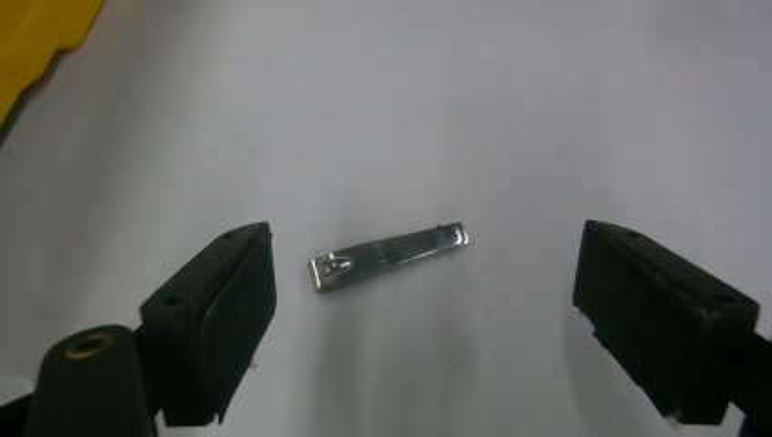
Input: Please estimate the real-world length of the small metal nail clipper at column 388, row 255, taking its longest visible dimension.
(1) 11.5 cm
(2) 5.9 cm
Output: 2
Input: How much is the width of the small metal nail clipper at column 388, row 255? Answer in centimeters.
Output: 1.1 cm.
